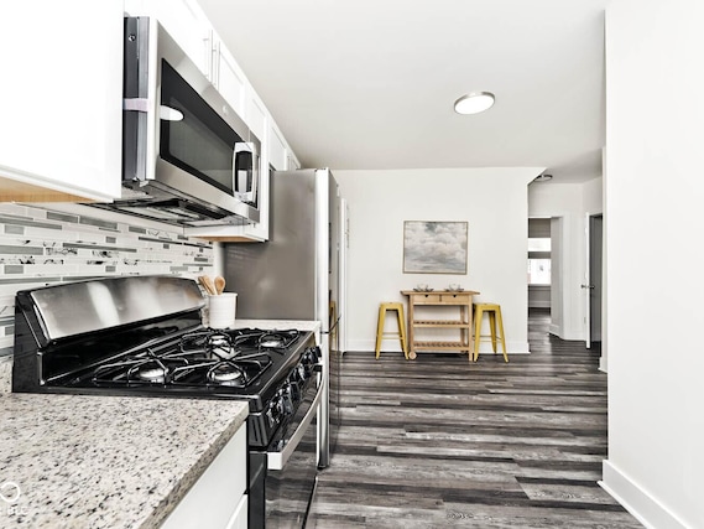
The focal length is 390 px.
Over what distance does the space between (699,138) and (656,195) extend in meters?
0.28

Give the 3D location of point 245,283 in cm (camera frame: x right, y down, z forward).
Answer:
(-63, 11, 230)

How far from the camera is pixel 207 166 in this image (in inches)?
51.3

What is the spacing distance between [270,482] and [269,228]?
4.94ft

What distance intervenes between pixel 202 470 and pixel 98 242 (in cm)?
101

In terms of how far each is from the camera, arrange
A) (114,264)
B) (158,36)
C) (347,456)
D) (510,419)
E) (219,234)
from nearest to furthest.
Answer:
(158,36)
(114,264)
(219,234)
(347,456)
(510,419)

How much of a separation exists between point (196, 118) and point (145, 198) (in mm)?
293

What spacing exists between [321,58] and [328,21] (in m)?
0.37

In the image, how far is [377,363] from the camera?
4595 millimetres

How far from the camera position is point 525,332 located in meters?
5.08

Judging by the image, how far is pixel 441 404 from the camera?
10.5ft

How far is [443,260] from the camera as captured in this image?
520cm

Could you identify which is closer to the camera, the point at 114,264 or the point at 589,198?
the point at 114,264

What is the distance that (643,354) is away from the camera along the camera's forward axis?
172 cm

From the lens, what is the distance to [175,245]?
1.84 m

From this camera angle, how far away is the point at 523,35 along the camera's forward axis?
2.14 m

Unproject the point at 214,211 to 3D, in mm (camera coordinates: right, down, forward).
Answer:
(-511, -197, 1453)

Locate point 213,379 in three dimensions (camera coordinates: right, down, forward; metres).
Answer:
(-0.36, 0.30, 1.01)

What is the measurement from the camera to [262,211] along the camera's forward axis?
2.10 metres

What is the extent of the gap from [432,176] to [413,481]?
3955 mm

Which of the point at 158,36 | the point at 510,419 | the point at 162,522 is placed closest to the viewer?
the point at 162,522

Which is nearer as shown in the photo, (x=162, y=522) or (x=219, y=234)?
(x=162, y=522)

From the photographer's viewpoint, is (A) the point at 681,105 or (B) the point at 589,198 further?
(B) the point at 589,198
